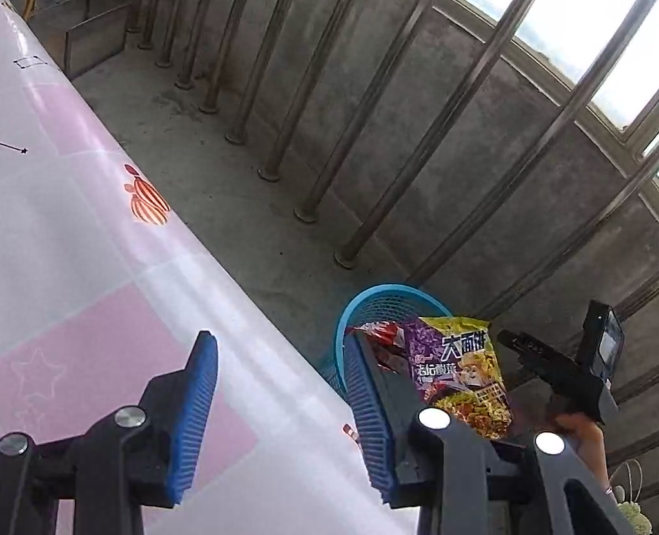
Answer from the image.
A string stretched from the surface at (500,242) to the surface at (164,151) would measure 800 mm.
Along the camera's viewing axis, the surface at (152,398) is 84 mm out.
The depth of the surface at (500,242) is 770 mm.
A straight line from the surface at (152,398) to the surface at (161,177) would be 859 mm long.
